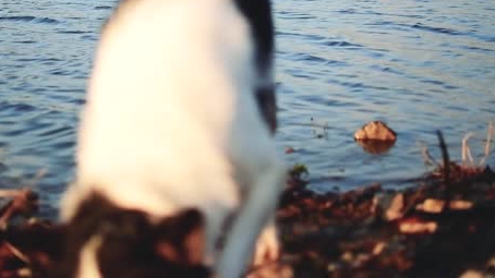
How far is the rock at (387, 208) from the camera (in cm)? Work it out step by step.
Edges: (371, 206), (404, 206)
Physical size ≈ 27.3 cm
Size in pixels = 404 - 371 = 33 px
Focal length ≈ 670 px
Distance from the camera = focal length * physical size / size in pixels = 670 * 27.3 / 33 = 554.3 cm
